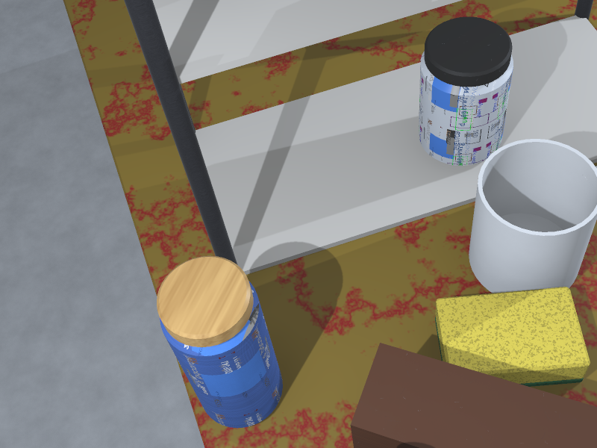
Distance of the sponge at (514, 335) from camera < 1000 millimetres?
Yes.
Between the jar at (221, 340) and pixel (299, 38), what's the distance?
188 millimetres.
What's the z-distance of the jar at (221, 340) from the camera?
475 millimetres.
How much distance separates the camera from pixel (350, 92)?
761 millimetres.
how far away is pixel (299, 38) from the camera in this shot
482 millimetres.
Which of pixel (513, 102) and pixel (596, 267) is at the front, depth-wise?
Pixel (596, 267).
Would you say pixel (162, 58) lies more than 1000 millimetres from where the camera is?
No.
